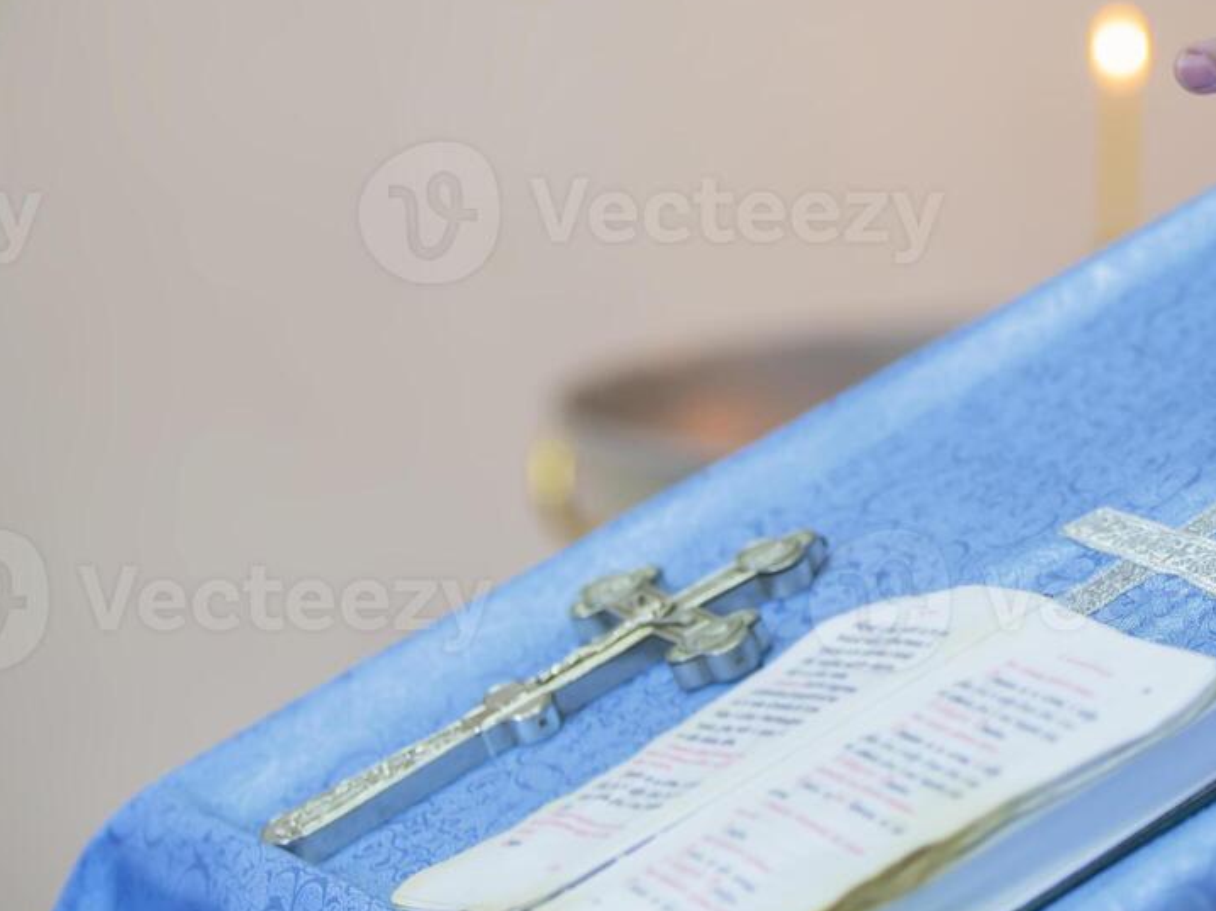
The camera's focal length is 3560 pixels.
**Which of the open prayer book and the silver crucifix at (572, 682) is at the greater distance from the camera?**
The silver crucifix

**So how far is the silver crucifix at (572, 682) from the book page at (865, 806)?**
Around 0.216 m

